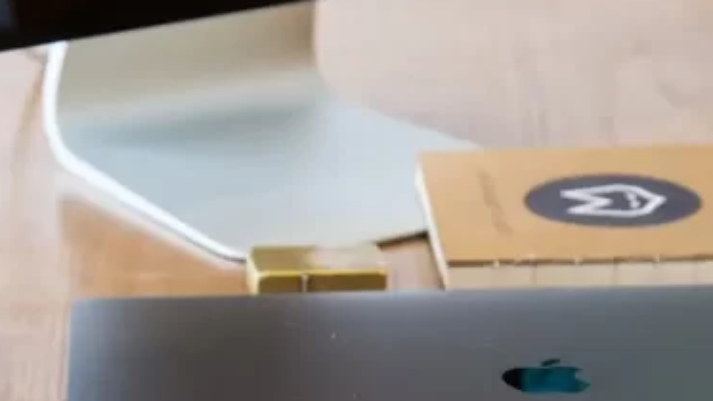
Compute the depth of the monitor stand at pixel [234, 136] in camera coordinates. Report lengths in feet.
about 4.2 feet
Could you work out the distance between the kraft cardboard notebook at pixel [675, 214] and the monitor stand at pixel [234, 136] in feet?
about 0.7 feet
